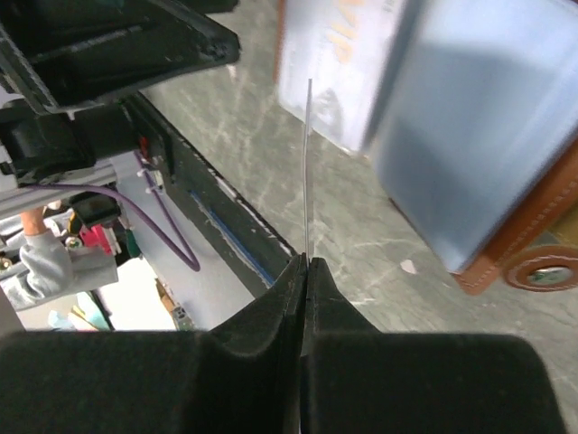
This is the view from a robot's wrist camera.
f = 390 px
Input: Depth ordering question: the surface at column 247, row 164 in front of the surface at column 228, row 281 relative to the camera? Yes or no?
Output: yes
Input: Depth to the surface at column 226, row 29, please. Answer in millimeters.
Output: The surface at column 226, row 29 sits about 171 mm away.
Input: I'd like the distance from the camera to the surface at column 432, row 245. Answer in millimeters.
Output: 156 mm.
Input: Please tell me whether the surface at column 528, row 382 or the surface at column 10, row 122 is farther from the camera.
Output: The surface at column 10, row 122, it's more distant.
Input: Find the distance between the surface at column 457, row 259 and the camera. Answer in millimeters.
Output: It's about 144 mm away.
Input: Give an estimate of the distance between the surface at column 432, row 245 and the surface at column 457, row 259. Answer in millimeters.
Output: About 14 mm.
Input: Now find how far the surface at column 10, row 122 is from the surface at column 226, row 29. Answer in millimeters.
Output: They're about 361 mm apart.
